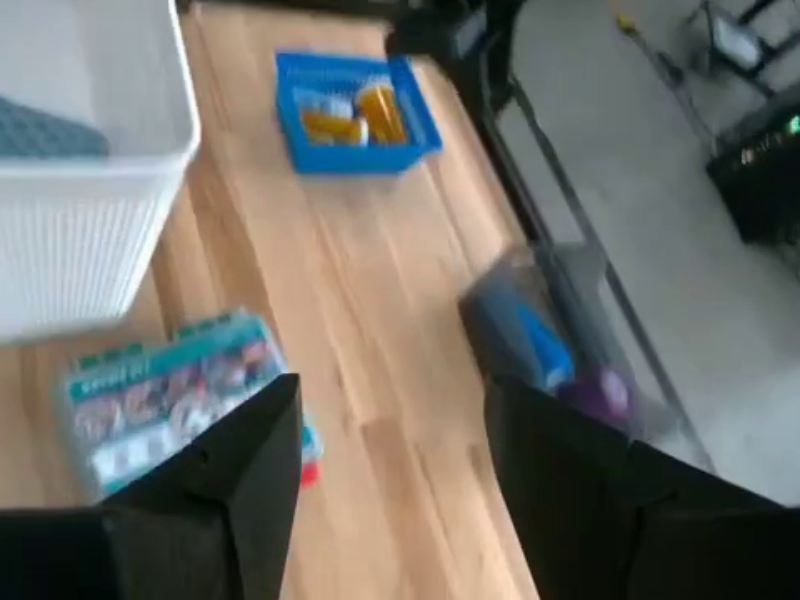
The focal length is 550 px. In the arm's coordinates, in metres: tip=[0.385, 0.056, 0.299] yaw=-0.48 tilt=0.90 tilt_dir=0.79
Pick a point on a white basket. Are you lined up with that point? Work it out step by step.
White basket: pixel (17, 267)
Spot straight below the gripper: (209, 532)
Offset right in the picture ≈ -0.126 m
Offset up in the picture ≈ 0.108 m
Picture right, in the arm's axes = (cos(yaw), sin(yaw)) = (cos(-0.48), sin(-0.48)) = (0.887, -0.462)
Picture up, in the arm's axes = (-sin(yaw), cos(yaw)) = (0.462, 0.887)
Move = offset right · picture right + offset up · picture up = -0.126 · (0.887, -0.462) + 0.108 · (0.462, 0.887) = (-0.062, 0.154) m
New position = tip + move = (0.385, 0.056) + (-0.062, 0.154) = (0.323, 0.210) m
Length of the move = √((-0.062)² + 0.154²) = 0.166 m
Lined up (within 0.02 m)? 0.166 ≥ 0.02, so no
